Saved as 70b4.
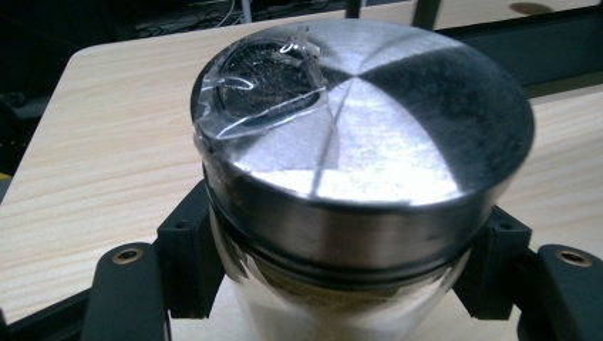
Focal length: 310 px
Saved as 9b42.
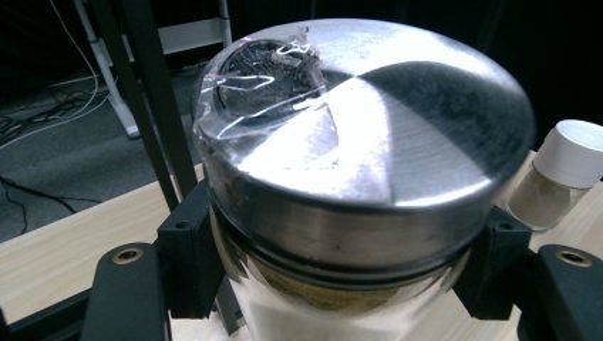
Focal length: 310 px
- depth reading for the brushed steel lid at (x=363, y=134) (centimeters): 5.9
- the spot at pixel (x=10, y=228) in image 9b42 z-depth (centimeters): 111.6
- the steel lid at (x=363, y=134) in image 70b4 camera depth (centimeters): 5.6
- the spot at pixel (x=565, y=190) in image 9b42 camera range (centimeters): 32.6
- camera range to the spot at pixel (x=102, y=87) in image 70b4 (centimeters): 30.1
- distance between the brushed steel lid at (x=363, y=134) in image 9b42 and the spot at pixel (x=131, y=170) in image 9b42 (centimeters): 151.2
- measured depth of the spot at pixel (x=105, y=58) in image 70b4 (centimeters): 33.6
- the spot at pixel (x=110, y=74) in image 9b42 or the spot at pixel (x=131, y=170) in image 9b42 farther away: spot at pixel (x=110, y=74) in image 9b42
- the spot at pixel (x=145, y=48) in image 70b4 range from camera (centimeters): 35.1
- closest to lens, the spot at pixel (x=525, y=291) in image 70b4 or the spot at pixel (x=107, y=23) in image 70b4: spot at pixel (x=525, y=291) in image 70b4
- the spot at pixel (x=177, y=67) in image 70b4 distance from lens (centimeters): 32.3
